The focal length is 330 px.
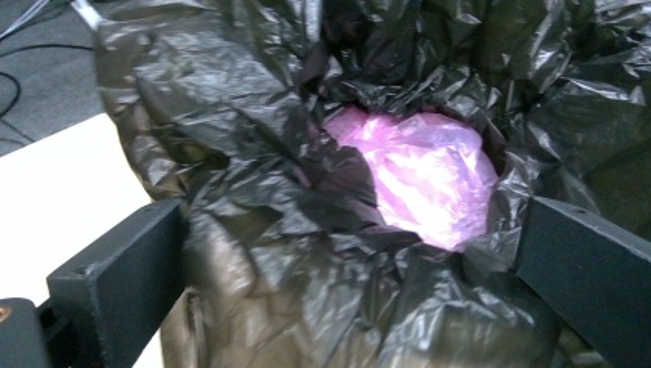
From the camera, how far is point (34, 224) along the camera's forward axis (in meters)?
0.288

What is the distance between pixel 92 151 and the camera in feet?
1.097

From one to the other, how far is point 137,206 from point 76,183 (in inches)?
2.67

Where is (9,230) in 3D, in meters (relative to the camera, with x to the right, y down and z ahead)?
(-0.270, 0.040, 0.283)

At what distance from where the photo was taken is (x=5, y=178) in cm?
31.0

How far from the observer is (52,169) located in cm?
31.9

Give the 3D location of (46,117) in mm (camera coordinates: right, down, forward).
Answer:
(-1016, -244, 1203)

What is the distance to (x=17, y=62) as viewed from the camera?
134.7cm

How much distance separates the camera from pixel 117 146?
1.115ft

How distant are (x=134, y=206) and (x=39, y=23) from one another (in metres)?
1.786

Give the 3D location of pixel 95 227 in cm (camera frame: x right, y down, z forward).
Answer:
(-20.2, 3.8, 29.0)

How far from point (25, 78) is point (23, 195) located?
1.409 meters

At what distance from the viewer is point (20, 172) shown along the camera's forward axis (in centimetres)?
31.5

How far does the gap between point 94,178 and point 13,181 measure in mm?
71

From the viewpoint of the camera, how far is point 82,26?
1.503 metres

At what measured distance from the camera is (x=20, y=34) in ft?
4.724
